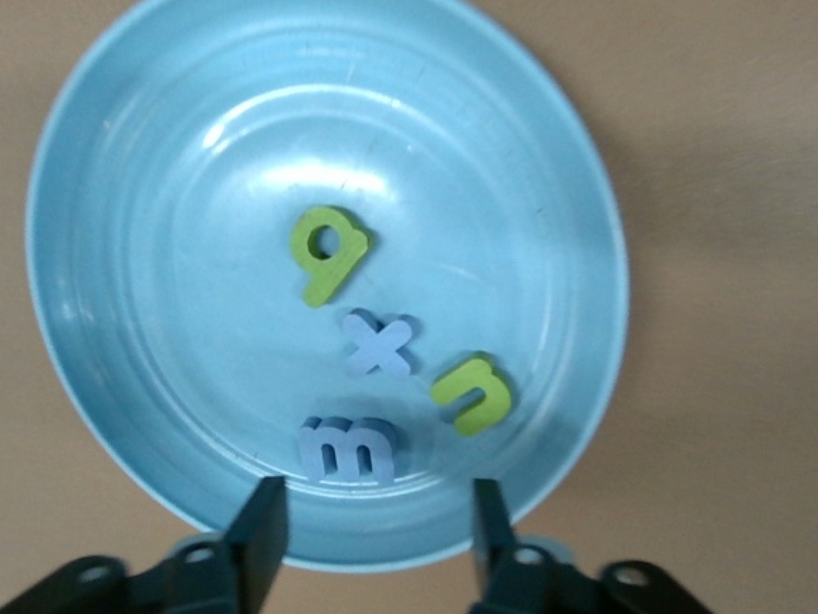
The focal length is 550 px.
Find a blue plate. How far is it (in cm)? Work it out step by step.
Location: (138, 255)
Edge pixels: (29, 271), (626, 271)
Span in the image = 626 - 29 = 597 px
Actual span ~ 19.6 cm
Depth = focal length * actual span / span in the image = 550 * 19.6 / 597 = 18.1 cm
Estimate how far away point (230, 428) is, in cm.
21.6
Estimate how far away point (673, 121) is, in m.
0.165
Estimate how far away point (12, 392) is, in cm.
24.1
